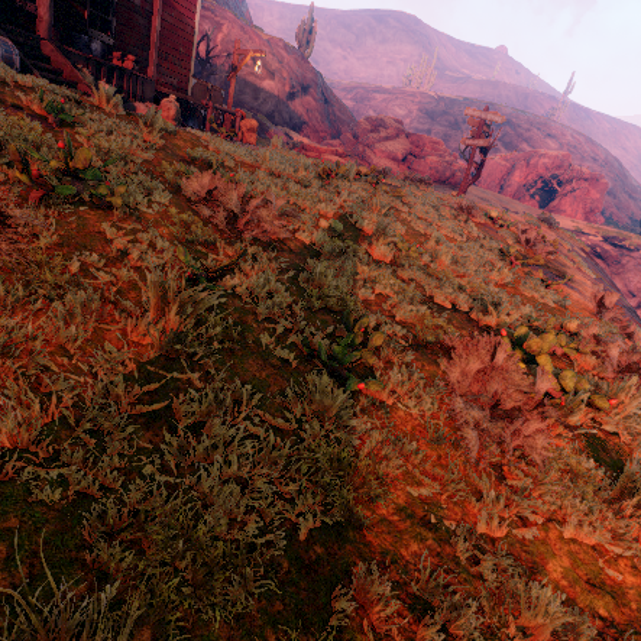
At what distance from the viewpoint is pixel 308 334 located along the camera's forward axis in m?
4.02

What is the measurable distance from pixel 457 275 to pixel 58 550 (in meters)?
6.63

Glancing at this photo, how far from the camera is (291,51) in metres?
35.1

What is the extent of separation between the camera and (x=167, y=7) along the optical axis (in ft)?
48.8

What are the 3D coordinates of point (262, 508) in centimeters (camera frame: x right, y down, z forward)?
(-30, 100, 242)

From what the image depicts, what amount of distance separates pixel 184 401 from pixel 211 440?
428 millimetres

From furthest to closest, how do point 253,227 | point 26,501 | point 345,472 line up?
point 253,227, point 345,472, point 26,501

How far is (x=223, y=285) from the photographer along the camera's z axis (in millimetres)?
4319

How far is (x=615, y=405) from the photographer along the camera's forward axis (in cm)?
471

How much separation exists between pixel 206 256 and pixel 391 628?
141 inches

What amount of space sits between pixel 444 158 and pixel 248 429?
32.4 m

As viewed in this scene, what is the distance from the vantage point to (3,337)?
8.79 feet

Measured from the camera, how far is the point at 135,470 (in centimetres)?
238

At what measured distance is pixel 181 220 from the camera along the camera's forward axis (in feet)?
16.4

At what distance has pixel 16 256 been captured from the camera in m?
3.11

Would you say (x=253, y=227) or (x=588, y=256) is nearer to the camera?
(x=253, y=227)

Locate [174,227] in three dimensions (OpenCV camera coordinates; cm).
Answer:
(-148, -93, 477)

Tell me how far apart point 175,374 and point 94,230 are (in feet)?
6.73

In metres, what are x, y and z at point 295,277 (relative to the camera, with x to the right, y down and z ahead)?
(-0.26, -0.46, 5.07)

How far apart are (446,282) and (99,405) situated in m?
4.98

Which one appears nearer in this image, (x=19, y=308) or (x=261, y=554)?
(x=261, y=554)

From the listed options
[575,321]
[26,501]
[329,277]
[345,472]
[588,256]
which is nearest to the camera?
[26,501]
